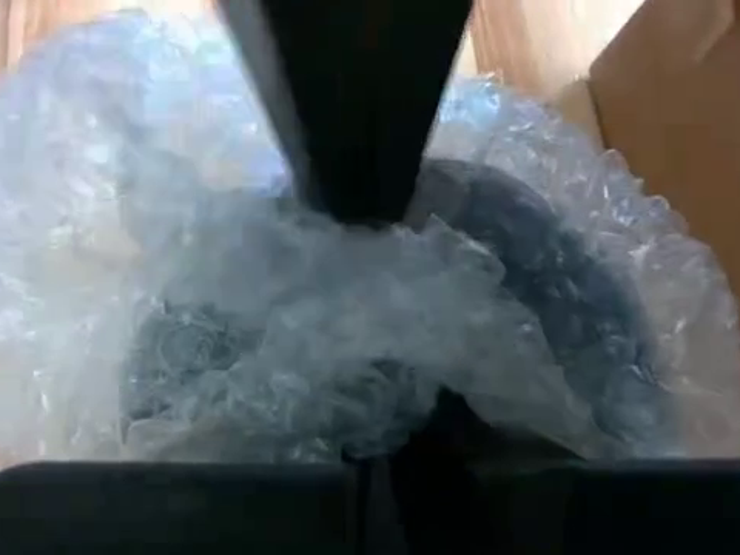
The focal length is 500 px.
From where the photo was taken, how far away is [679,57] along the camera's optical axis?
0.167 m

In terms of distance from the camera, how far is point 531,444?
63mm

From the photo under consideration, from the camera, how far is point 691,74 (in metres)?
0.164

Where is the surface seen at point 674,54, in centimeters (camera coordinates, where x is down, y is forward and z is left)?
(-7.3, 16.8, -9.9)

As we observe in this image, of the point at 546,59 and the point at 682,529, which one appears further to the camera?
the point at 546,59

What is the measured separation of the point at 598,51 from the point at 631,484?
0.192m

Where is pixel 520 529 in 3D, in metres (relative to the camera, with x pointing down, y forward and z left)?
(0.022, 0.044, -0.013)

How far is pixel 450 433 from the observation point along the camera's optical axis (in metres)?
0.066

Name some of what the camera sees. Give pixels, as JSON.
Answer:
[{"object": "bubble-wrapped dark mug", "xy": [524, 322]}, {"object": "bubble wrap", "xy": [295, 333]}]

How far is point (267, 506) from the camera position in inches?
1.38

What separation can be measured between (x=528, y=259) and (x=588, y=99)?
0.379 ft

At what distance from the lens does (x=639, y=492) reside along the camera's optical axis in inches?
1.46

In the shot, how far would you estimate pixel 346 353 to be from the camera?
0.080 metres

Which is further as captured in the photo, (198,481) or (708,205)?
(708,205)

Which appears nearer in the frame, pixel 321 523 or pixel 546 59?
pixel 321 523

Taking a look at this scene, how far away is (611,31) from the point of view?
0.191m

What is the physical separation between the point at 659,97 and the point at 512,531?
175 millimetres
